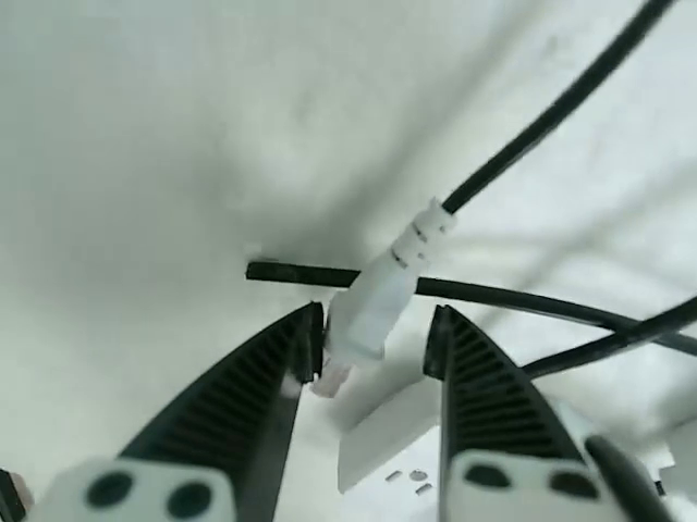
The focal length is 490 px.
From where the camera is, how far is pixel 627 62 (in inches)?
4.30

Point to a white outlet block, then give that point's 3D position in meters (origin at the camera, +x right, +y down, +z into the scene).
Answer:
(381, 440), at (0.013, 0.062, 0.165)

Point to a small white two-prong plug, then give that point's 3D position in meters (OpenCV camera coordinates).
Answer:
[370, 295], at (0.007, 0.010, 0.117)

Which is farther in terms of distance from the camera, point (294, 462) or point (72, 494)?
point (294, 462)

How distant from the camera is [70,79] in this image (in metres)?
0.118

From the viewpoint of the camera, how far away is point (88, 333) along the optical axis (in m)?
0.160

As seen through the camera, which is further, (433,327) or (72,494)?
(433,327)

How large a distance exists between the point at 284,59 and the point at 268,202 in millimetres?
37

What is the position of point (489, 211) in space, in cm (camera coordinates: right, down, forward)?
(3.9, -1.1, 13.1)

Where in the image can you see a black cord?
(545, 119)

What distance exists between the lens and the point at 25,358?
0.168 m

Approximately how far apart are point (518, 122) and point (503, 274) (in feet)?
0.144

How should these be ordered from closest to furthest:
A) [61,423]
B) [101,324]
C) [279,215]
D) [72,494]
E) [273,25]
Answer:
[72,494] → [273,25] → [279,215] → [101,324] → [61,423]

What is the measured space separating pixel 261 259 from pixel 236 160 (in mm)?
30

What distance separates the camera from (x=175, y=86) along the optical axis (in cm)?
11.7

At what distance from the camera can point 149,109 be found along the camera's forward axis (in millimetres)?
120

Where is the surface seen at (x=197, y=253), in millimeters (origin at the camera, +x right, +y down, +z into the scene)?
(-42, 0, 142)

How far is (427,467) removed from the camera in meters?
0.164

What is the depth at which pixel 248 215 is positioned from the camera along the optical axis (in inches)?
5.30

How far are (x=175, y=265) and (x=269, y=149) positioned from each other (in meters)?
0.047
